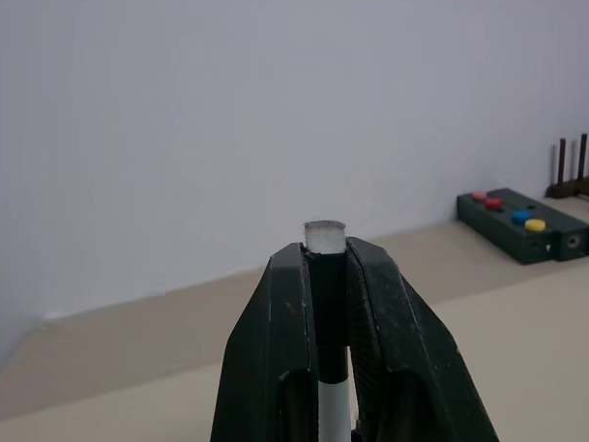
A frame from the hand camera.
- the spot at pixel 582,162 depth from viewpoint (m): 0.63
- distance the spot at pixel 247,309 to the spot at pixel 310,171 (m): 0.48
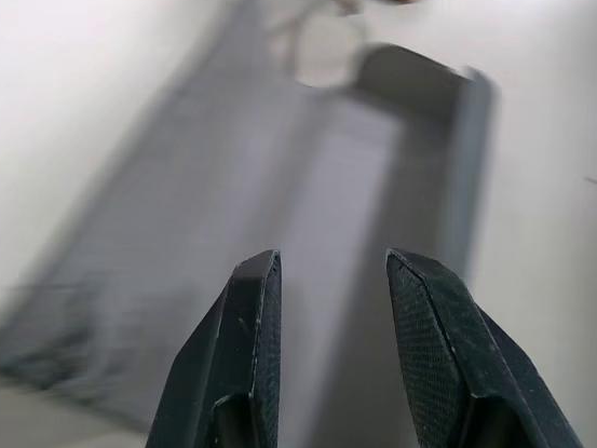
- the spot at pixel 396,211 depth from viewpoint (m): 0.16
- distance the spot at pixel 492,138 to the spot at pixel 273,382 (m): 0.15
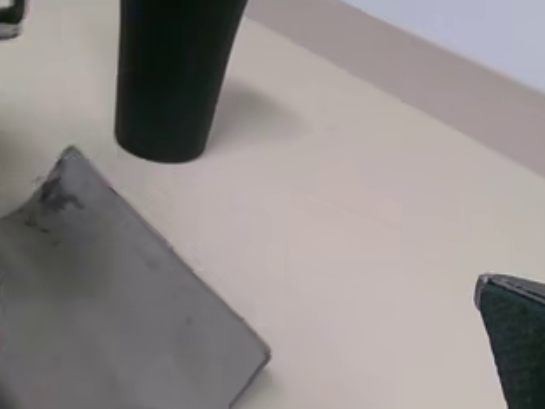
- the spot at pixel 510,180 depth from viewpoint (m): 0.52
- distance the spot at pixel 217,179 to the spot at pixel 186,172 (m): 0.02
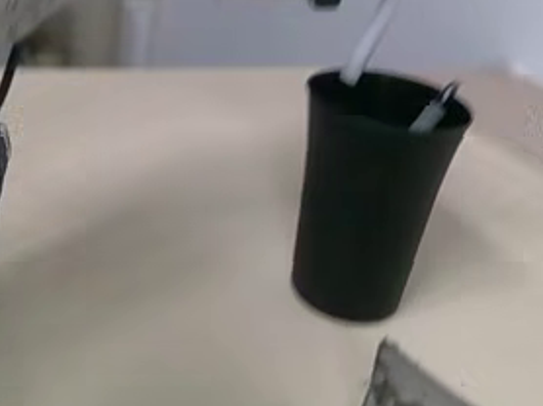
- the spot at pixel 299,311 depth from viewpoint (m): 0.41
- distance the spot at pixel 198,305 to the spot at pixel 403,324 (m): 0.11
